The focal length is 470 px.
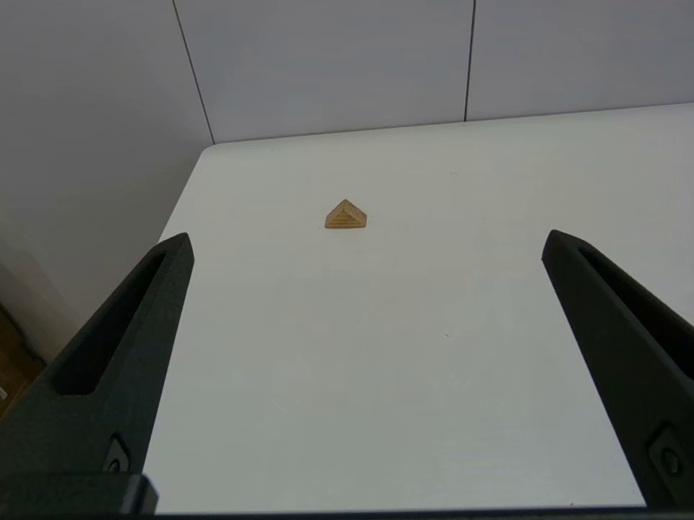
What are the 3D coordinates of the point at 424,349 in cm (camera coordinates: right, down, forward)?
(6.6, 7.7, 39.9)

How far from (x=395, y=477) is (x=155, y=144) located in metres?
0.651

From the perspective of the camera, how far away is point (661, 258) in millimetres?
464

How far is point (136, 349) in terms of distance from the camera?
81mm

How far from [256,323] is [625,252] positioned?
0.376 metres

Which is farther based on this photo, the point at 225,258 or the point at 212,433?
the point at 225,258

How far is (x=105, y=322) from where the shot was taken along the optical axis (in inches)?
3.37

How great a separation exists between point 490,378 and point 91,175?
734mm

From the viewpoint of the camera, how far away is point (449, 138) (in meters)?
0.693

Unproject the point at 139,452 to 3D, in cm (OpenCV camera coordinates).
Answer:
(-3.6, 3.3, 7.9)

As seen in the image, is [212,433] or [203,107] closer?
[212,433]

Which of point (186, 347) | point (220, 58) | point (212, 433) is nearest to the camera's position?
point (212, 433)

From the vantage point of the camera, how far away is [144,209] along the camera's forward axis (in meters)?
0.838

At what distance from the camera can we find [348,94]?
699 mm

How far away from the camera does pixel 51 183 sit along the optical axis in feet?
2.638

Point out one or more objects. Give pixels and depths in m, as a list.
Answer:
- wedge (345, 215): 0.538 m

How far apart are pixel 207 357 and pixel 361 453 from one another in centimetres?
16.4

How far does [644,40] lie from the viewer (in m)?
0.655
